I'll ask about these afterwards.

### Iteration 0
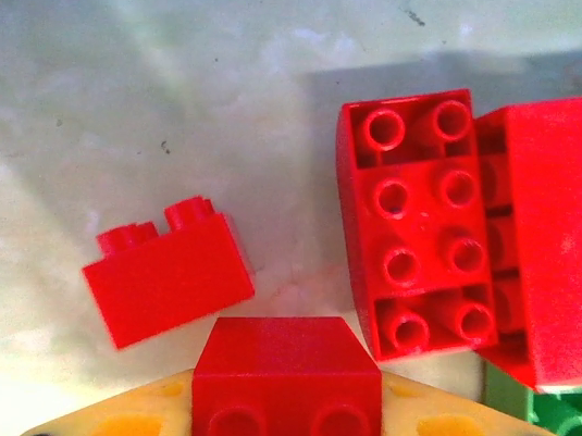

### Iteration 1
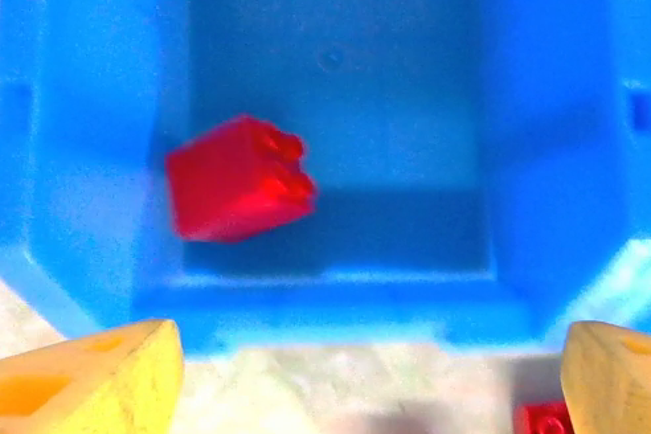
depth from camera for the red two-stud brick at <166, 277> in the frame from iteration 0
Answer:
approx. 9.1cm
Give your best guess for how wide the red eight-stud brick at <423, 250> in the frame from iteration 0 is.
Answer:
approx. 3.4cm

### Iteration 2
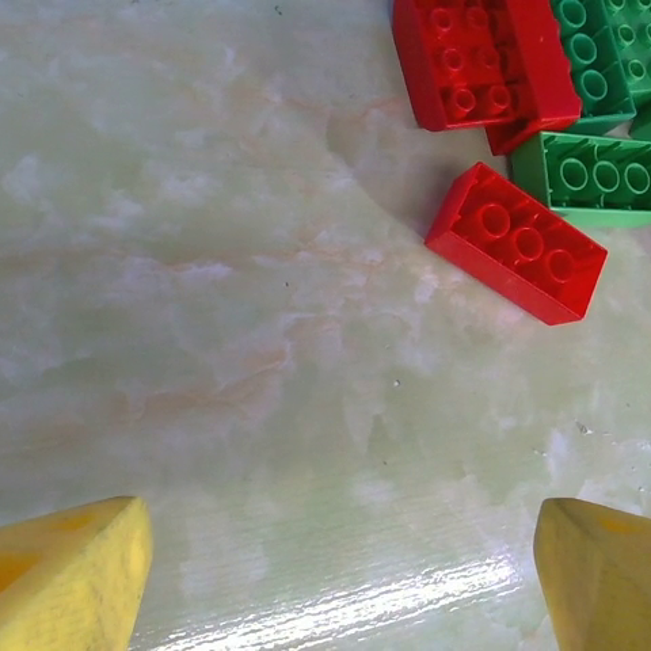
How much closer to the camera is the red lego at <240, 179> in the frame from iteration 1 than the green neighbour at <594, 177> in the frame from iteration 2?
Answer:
3.8cm
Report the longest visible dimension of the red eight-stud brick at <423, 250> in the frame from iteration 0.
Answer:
approx. 6.2cm
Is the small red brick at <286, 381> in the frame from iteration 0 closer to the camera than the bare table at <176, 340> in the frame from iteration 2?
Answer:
yep
